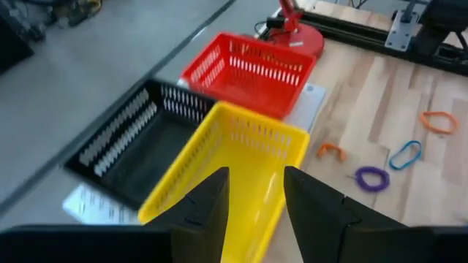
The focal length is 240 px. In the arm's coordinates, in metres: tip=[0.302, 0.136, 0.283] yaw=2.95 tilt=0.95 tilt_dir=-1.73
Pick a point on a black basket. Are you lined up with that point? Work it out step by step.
Black basket: pixel (126, 156)
Spot straight below the gripper: (255, 241)
Offset right in the image ≈ -0.163 m
Offset up in the image ≈ 0.103 m
Image right, in the arm's axes = (cos(yaw), sin(yaw)) = (cos(2.95), sin(2.95)) = (-0.982, 0.190)
Image up, in the arm's axes = (-sin(yaw), cos(yaw)) = (-0.190, -0.982)
Move = offset right * image right + offset up * image up = -0.163 * (-0.982, 0.190) + 0.103 * (-0.190, -0.982) = (0.140, -0.132) m
New position = tip + move = (0.302, 0.136) + (0.140, -0.132) = (0.442, 0.004) m
Distance to move = sqrt(0.140^2 + (-0.132)^2) = 0.192 m
Lined up (within 0.02 m)? 0.192 >= 0.02, so no
